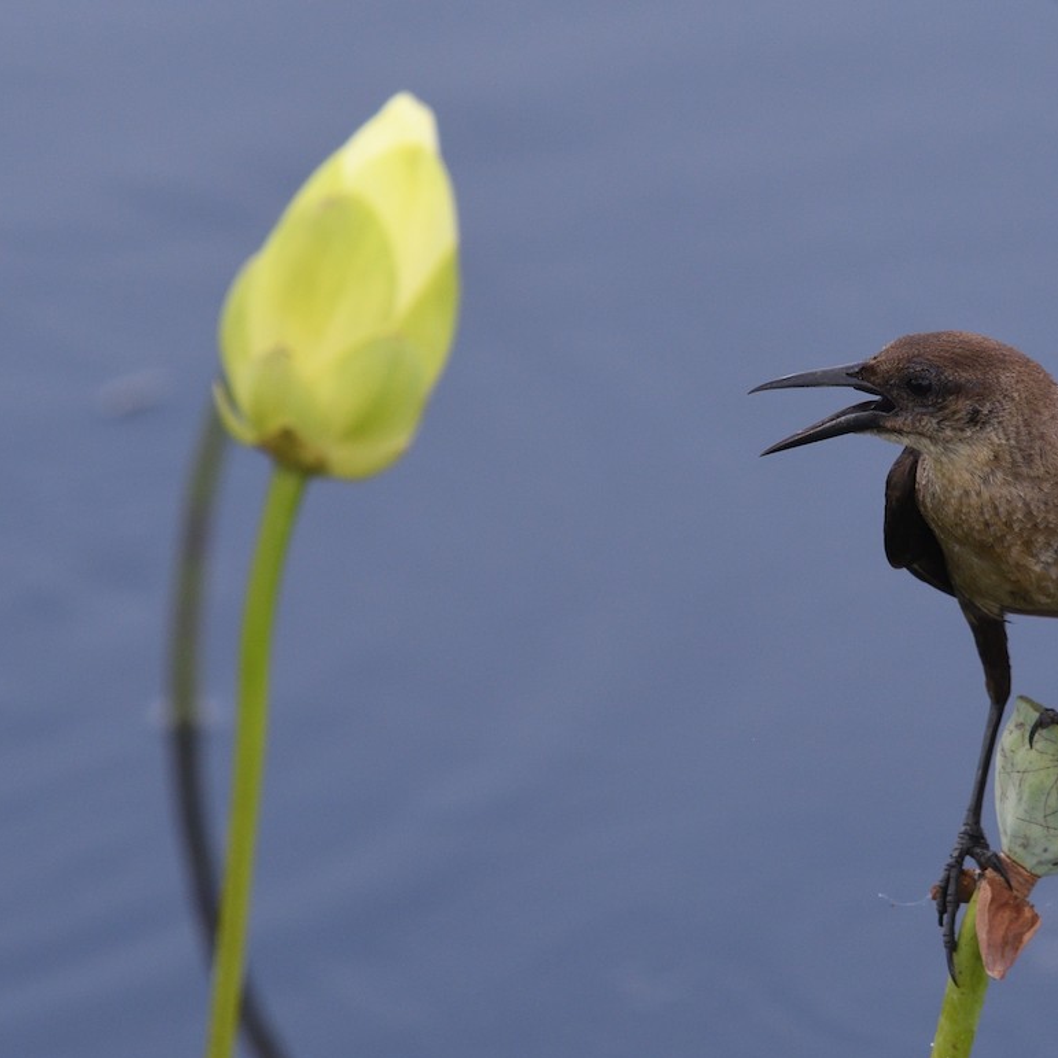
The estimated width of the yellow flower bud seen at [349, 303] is 58 mm.
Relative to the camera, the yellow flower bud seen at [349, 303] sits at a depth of 795 mm.
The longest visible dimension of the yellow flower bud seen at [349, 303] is 100 mm.
